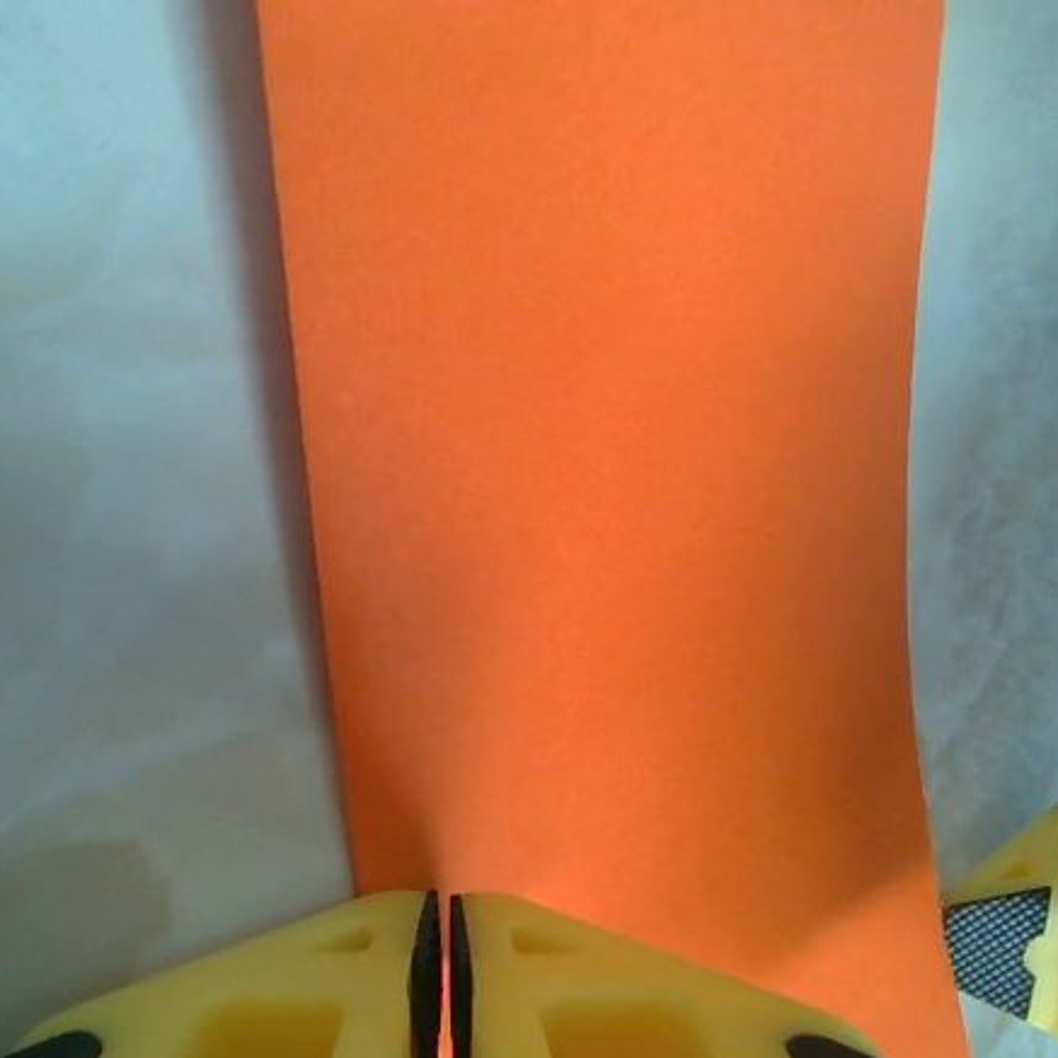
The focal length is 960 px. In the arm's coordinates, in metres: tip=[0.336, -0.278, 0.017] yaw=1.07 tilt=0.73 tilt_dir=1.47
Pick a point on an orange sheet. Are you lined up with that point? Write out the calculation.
Orange sheet: at (604, 236)
Spot straight below the gripper: (430, 928)
Offset right in the picture ≈ 0.020 m
Offset up in the picture ≈ 0.068 m
Picture right, in the arm's axes = (cos(yaw), sin(yaw)) = (cos(1.07), sin(1.07)) = (0.480, 0.877)
Picture up, in the arm's axes = (-sin(yaw), cos(yaw)) = (-0.877, 0.480)
Move = offset right × picture right + offset up × picture up = 0.020 × (0.480, 0.877) + 0.068 × (-0.877, 0.480) = (-0.050, 0.050) m
Goal = tip + move = (0.336, -0.278) + (-0.050, 0.050) = (0.286, -0.228) m
Distance to move = √((-0.050)² + 0.050²) = 0.071 m
Lined up (within 0.02 m)? 0.071 ≥ 0.02, so no
